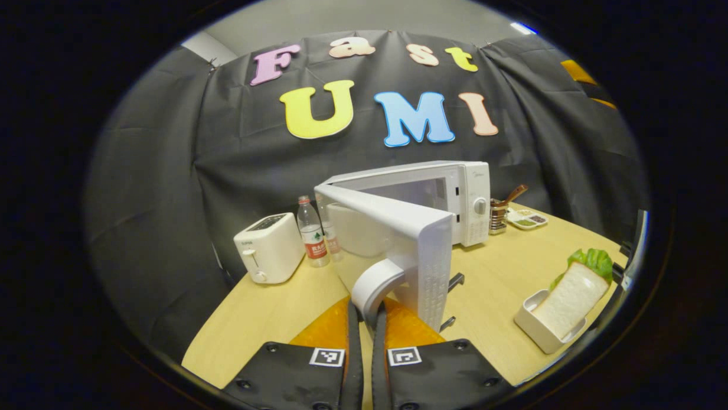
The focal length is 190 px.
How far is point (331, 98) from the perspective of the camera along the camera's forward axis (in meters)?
0.735

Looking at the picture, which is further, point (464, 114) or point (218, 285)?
point (464, 114)

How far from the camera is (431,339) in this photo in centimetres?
7.1

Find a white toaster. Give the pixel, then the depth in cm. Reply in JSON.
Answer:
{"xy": [268, 246], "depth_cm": 44.5}

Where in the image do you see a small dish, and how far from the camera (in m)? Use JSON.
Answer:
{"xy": [526, 220], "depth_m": 0.529}

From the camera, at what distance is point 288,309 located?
0.351 meters

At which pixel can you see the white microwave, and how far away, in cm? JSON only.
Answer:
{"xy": [460, 196], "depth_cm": 45.1}

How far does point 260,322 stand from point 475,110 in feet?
4.374

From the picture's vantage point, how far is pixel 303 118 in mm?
726

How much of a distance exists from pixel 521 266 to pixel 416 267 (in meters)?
0.452

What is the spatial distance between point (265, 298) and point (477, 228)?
62.4cm

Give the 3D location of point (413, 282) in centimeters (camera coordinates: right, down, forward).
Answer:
(3.2, 5.7, 11.0)

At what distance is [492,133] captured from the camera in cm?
80.3

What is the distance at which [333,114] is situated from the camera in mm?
749

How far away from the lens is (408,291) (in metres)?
0.116

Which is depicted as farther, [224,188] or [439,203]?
[224,188]

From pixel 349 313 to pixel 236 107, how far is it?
3.492 ft

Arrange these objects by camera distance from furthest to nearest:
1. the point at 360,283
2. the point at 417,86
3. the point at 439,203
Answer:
the point at 417,86 → the point at 439,203 → the point at 360,283

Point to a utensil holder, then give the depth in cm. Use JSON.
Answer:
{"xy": [497, 215], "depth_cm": 51.2}

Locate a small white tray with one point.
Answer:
(540, 329)

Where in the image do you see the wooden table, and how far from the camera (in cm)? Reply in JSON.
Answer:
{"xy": [271, 314], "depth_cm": 33.1}

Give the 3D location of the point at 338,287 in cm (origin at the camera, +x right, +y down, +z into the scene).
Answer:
(-6.7, 23.7, 43.5)

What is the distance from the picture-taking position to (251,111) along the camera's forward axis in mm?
684
